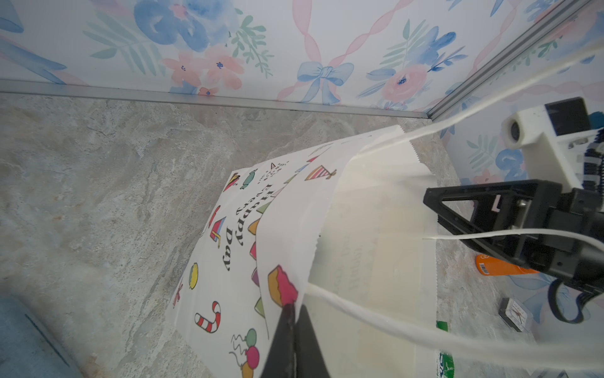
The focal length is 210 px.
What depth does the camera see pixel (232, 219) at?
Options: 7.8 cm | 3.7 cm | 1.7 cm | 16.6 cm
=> 16.6 cm
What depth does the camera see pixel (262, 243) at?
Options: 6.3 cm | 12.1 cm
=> 12.1 cm
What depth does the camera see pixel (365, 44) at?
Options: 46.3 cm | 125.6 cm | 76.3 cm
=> 46.3 cm
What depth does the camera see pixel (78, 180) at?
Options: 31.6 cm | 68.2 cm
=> 31.6 cm
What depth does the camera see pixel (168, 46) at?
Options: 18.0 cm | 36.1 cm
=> 36.1 cm
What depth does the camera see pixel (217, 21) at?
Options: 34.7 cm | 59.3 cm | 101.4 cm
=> 34.7 cm
